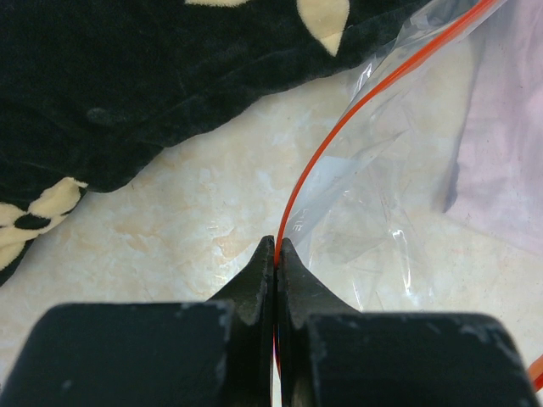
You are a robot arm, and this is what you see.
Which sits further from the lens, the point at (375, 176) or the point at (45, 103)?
Looks like the point at (375, 176).
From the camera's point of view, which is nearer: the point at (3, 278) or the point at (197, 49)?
The nearer one is the point at (197, 49).
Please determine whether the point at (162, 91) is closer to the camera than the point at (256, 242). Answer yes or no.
Yes
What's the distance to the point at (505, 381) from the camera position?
Roughly 0.030 metres.
